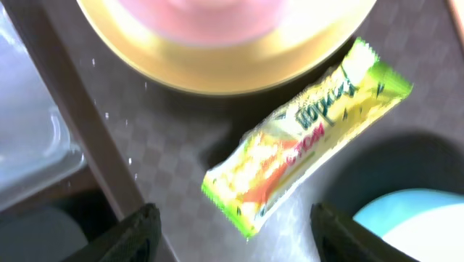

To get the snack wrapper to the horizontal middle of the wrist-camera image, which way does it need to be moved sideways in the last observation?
left
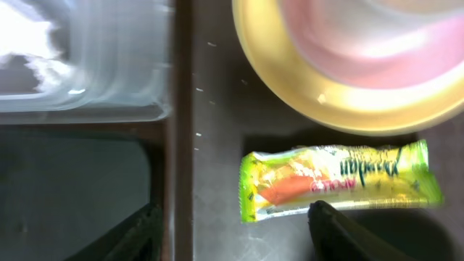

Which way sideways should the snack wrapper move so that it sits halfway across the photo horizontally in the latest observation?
left
